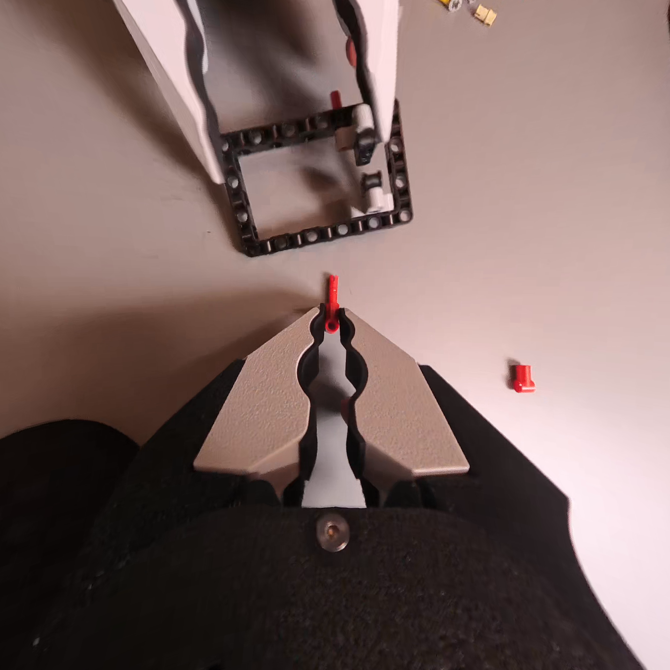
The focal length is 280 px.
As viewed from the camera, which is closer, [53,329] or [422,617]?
[422,617]

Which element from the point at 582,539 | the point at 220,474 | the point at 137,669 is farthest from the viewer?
the point at 582,539

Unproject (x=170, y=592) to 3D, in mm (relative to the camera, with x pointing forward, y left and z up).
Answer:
(43, 25, -39)

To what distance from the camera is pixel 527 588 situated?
0.142 ft

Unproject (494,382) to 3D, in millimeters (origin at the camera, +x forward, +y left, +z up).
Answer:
(164, -93, -28)

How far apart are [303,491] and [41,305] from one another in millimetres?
164

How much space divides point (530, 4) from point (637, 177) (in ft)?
0.429

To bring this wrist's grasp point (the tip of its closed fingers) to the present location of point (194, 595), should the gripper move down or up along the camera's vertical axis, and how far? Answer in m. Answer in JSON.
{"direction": "down", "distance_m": 0.054}

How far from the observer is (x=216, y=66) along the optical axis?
0.518 ft

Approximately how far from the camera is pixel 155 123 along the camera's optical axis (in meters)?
0.153

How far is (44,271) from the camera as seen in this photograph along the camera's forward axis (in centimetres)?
14.2

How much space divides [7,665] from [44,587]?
3.1 cm

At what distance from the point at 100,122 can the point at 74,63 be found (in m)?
0.035

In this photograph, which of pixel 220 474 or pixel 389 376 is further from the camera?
pixel 389 376

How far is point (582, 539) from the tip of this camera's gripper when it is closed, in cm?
19.7

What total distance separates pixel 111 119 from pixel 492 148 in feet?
0.713

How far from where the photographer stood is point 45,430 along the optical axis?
0.129 meters

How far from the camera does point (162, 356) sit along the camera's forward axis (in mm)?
146

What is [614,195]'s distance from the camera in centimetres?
17.9

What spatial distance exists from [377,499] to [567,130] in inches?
9.97

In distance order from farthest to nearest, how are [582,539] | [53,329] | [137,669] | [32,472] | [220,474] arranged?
[582,539] → [53,329] → [32,472] → [220,474] → [137,669]

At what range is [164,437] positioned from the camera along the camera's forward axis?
70mm

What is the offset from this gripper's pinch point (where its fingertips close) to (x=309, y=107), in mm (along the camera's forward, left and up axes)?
(10, 15, 117)

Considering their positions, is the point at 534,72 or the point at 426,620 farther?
the point at 534,72

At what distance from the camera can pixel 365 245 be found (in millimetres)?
161

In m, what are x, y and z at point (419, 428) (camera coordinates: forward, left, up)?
(0.073, -0.022, -0.024)

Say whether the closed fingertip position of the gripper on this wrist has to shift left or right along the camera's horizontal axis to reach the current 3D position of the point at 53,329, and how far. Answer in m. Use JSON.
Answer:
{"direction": "left", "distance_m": 0.141}
